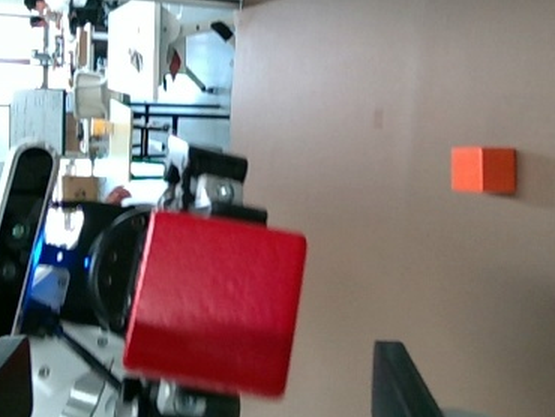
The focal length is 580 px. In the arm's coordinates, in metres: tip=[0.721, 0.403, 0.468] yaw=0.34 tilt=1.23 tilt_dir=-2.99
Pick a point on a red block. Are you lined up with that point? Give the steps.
Red block: at (218, 282)
Spot straight below the gripper: (277, 346)
Offset right in the picture ≈ -0.012 m
Offset up in the picture ≈ 0.018 m
Picture right, in the arm's axes = (cos(yaw), sin(yaw)) = (cos(0.34), sin(0.34)) = (0.943, 0.333)
Picture up, in the arm's axes = (-sin(yaw), cos(yaw)) = (-0.333, 0.943)
Move = offset right × picture right + offset up × picture up = -0.012 × (0.943, 0.333) + 0.018 × (-0.333, 0.943) = (-0.017, 0.013) m
Goal = tip + move = (0.721, 0.403) + (-0.017, 0.013) = (0.704, 0.416) m
Length of the move = √((-0.017)² + 0.013²) = 0.021 m
Lined up (within 0.02 m)? 0.021 ≥ 0.02, so no
